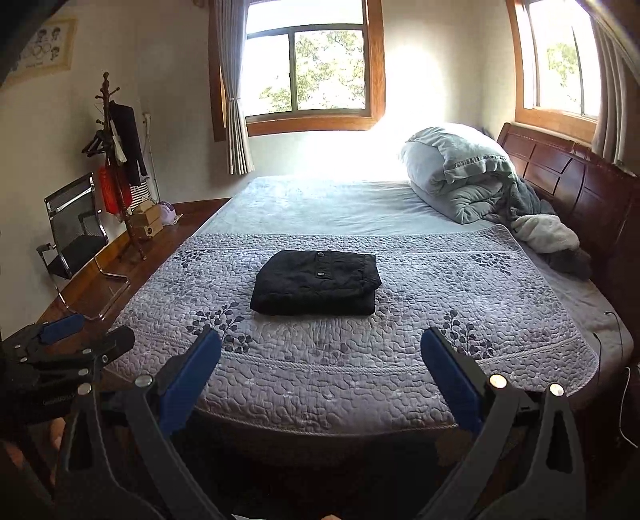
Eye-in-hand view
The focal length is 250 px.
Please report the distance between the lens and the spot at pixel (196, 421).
About 423mm.
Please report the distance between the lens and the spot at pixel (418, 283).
About 721mm.
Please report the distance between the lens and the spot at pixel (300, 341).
About 556mm.
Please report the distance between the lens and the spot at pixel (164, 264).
About 861mm.
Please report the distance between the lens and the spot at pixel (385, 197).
About 1405mm.
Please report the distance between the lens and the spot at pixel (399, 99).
About 1840mm.
